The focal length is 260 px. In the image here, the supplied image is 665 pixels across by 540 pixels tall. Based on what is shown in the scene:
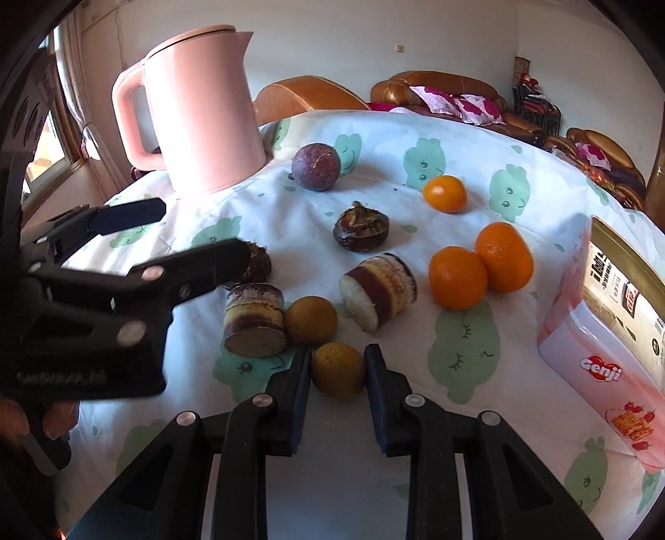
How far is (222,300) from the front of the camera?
161 millimetres

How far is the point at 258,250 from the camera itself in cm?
16.5

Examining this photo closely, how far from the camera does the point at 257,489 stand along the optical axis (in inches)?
1.69

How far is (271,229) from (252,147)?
165mm

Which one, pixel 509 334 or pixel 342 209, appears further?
pixel 342 209

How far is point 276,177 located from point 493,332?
258 mm

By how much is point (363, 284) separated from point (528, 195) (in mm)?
208

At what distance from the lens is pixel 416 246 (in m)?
0.182

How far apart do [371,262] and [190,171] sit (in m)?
0.266

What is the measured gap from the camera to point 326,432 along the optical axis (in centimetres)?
10.5

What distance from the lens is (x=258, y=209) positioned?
0.226 metres

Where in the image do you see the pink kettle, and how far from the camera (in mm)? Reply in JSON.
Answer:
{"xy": [198, 112], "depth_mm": 204}

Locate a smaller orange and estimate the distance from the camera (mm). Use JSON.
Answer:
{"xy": [444, 193], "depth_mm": 197}

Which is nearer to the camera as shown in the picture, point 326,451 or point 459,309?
point 326,451

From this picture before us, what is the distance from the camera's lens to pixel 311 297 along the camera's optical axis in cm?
13.1

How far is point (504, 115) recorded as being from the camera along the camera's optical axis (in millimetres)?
2122

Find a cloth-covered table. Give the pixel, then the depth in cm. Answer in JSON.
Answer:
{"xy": [415, 146], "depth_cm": 22.6}

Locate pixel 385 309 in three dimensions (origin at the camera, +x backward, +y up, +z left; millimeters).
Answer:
(-122, -11, -24)

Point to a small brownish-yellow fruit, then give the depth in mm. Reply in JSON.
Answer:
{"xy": [337, 368], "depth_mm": 102}

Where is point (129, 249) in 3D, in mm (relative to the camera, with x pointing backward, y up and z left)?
(-218, 42, 234)

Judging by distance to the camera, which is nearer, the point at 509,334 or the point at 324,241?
the point at 509,334
